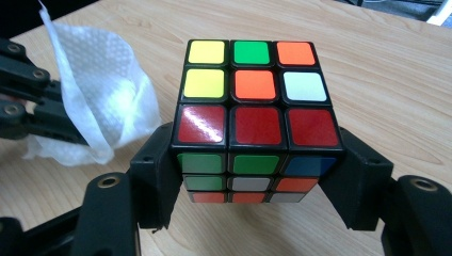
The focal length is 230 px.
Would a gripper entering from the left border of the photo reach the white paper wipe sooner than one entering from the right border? yes
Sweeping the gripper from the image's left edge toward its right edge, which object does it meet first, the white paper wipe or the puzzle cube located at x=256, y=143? the white paper wipe
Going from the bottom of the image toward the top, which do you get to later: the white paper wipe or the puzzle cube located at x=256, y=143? the white paper wipe
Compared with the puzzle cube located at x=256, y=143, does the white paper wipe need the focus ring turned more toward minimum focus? no
